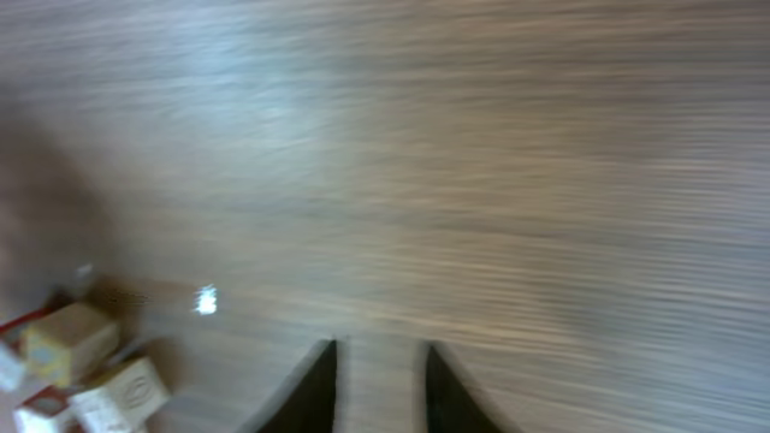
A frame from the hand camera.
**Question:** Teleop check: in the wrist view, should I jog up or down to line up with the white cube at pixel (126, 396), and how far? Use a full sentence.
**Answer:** Viewed through the wrist-mounted camera, the white cube at pixel (126, 396) is displaced vertically from the gripper's boresight by 0.105 meters down.

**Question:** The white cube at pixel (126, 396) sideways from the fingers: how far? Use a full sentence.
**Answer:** Taken left-right from the claw, the white cube at pixel (126, 396) is located 0.139 meters to the left.

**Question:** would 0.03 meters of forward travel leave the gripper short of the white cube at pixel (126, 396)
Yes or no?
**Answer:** Yes.

